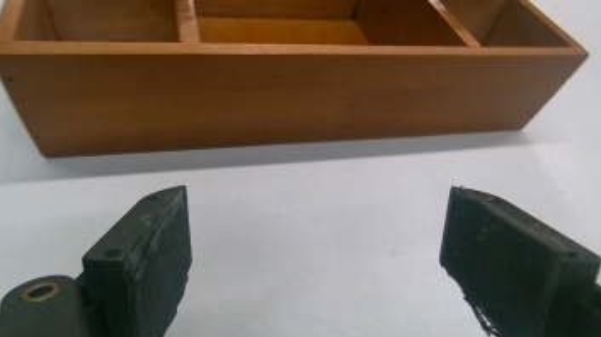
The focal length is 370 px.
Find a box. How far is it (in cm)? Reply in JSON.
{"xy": [135, 75], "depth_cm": 13.7}
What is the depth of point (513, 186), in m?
0.19
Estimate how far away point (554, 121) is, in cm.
22.9
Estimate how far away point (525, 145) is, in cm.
21.1
